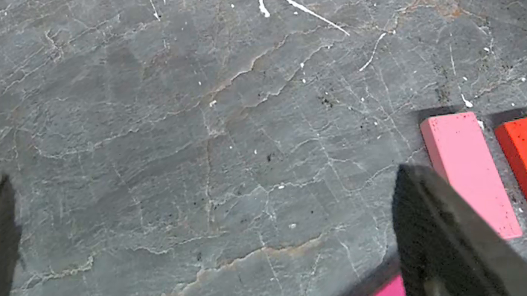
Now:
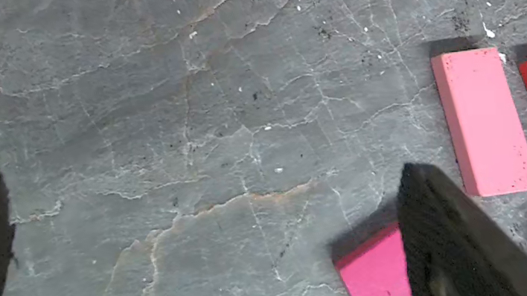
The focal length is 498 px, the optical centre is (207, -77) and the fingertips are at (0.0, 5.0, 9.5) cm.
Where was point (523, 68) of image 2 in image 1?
[498, 132]
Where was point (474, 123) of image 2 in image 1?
[461, 180]
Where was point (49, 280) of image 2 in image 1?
out of view
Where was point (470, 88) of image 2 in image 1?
[455, 148]
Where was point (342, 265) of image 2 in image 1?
out of view
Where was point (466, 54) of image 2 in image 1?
[449, 118]
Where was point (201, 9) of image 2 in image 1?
[219, 81]
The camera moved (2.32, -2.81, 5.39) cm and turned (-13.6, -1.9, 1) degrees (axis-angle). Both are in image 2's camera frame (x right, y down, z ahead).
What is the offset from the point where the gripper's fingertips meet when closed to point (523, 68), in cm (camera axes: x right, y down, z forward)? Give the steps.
Match in image 1: (498, 132)
Lens distortion: small, but non-square pixels can throw off triangulation
Depth ≈ 25.0 cm
Right of the camera ≈ 15.9 cm
Down from the camera ≈ 6.8 cm
Offset = (right, down, depth) − fingertips = (15.9, 6.8, 25.0) − (0.0, 5.0, 9.5) = (15.9, 1.8, 15.5) cm
Between the fingers? no
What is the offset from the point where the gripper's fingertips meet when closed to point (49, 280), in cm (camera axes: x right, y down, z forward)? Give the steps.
Match in image 1: out of view, so can't triangulate
Depth ≈ 23.3 cm
Right of the camera ≈ -7.4 cm
Down from the camera ≈ 15.7 cm
Offset = (right, down, depth) − fingertips = (-7.4, 15.7, 23.3) − (0.0, 5.0, 9.5) = (-7.4, 10.7, 13.8) cm
Between the fingers? no
